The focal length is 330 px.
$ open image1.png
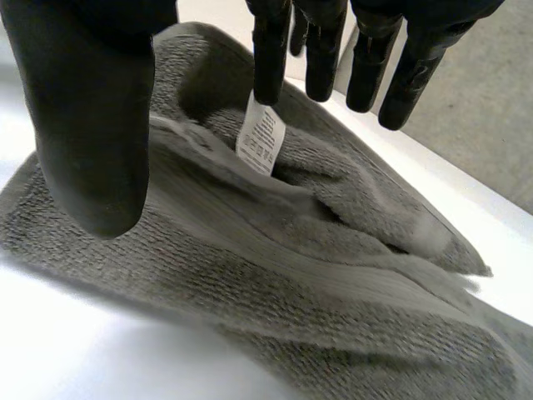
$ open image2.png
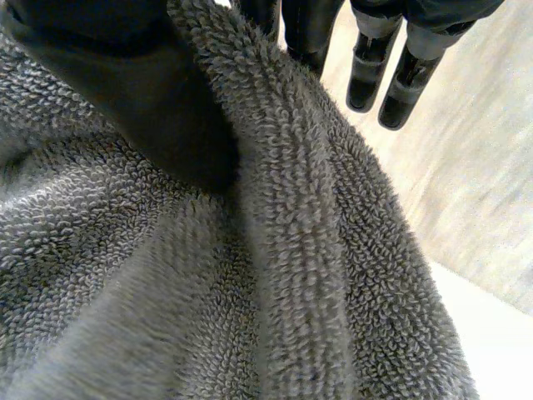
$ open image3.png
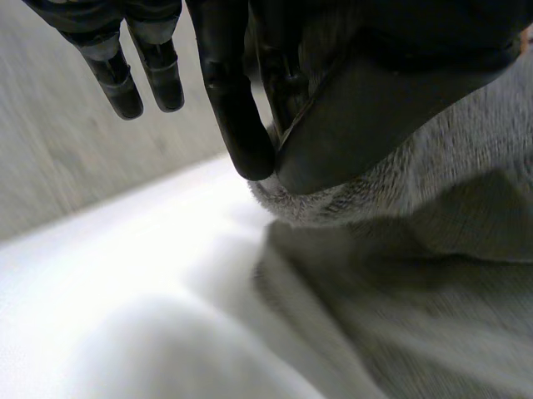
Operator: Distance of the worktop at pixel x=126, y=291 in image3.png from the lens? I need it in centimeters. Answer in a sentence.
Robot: By my estimate, the worktop at pixel x=126, y=291 in image3.png is 32.3 cm from the camera.
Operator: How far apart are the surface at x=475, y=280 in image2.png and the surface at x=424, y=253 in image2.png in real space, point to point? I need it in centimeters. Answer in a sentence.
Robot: The vector from the surface at x=475, y=280 in image2.png to the surface at x=424, y=253 in image2.png has a length of 8.9 cm.
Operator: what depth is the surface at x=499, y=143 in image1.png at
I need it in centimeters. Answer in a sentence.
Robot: In camera coordinates, the surface at x=499, y=143 in image1.png has a depth of 63.5 cm.
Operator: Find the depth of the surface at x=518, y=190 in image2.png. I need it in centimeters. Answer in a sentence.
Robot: The z-distance from the camera to the surface at x=518, y=190 in image2.png is 50.6 cm.
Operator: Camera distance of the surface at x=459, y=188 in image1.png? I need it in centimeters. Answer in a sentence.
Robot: The range from the camera to the surface at x=459, y=188 in image1.png is 57.1 cm.
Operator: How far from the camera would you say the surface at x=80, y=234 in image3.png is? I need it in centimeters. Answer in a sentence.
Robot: From where the picture was taken, the surface at x=80, y=234 in image3.png is about 50.7 cm away.
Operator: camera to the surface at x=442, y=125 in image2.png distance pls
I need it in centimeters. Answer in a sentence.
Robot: From where the picture was taken, the surface at x=442, y=125 in image2.png is about 58.1 cm away.
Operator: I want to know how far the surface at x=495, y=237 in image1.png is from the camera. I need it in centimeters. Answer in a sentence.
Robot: The surface at x=495, y=237 in image1.png lies at roughly 44.1 cm from the camera.
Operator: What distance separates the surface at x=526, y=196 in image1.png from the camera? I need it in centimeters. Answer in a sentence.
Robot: The camera is separated from the surface at x=526, y=196 in image1.png by 60.2 cm.
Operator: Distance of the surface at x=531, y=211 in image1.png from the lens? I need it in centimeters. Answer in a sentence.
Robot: The camera depth at the surface at x=531, y=211 in image1.png is 59.5 cm.
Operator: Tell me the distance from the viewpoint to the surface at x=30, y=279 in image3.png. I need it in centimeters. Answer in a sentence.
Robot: The range from the camera to the surface at x=30, y=279 in image3.png is 39.7 cm.
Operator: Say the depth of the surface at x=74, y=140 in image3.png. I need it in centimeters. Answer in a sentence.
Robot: The estimated depth of the surface at x=74, y=140 in image3.png from the camera is 59.1 cm.
